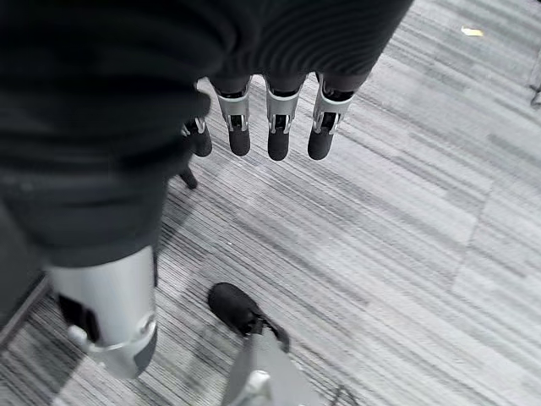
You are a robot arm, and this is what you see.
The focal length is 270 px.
What depth would a depth sensor at the camera report for the spot at pixel (337, 110)?
Options: 59.0 centimeters | 12.6 centimeters | 27.3 centimeters
12.6 centimeters
Does the spot at pixel (418, 150) or the spot at pixel (321, 113) sit farther from the camera?
Options: the spot at pixel (321, 113) | the spot at pixel (418, 150)
the spot at pixel (418, 150)
Calculate the distance from the spot at pixel (506, 243) to the spot at pixel (418, 150).
Options: 42.5 centimeters | 27.3 centimeters | 11.3 centimeters | 17.6 centimeters
27.3 centimeters
